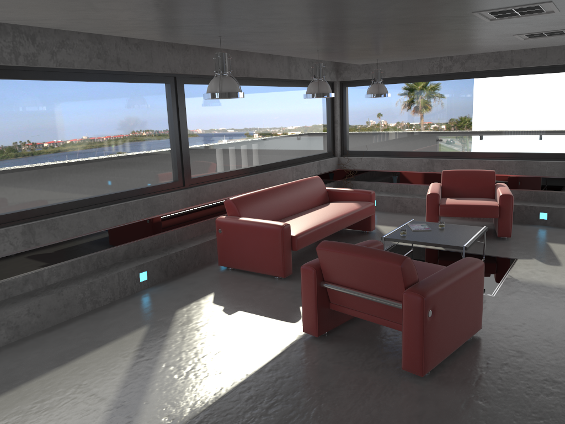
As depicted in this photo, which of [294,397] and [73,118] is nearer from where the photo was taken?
[294,397]

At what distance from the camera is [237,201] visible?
6203mm

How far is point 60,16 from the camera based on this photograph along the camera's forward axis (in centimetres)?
337

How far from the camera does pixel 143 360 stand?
3984mm

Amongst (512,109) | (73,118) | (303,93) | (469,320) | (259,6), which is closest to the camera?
(259,6)

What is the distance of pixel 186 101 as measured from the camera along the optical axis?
6570mm

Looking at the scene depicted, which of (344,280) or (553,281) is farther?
(553,281)

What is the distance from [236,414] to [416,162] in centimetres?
685

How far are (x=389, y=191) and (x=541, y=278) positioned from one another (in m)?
4.28

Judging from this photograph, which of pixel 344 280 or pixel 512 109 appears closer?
pixel 344 280

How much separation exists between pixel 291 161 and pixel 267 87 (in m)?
1.38

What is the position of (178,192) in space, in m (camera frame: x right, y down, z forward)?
(-1.36, -0.25, 6.38)

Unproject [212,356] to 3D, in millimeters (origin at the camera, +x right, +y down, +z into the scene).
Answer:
(-571, 1184, 4001)

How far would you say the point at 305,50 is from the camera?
232 inches

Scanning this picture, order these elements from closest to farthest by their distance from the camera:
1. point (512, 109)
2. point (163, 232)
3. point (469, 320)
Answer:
point (469, 320)
point (163, 232)
point (512, 109)

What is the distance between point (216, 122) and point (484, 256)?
408 cm

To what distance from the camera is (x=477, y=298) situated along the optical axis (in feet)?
13.2

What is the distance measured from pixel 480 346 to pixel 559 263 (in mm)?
2621

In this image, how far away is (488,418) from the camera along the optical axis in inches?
121

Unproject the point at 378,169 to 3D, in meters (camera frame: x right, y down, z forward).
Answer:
(1.87, -0.83, 9.52)

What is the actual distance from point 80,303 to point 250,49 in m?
3.33

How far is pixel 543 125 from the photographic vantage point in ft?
26.1

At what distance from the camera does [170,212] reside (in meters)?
6.31
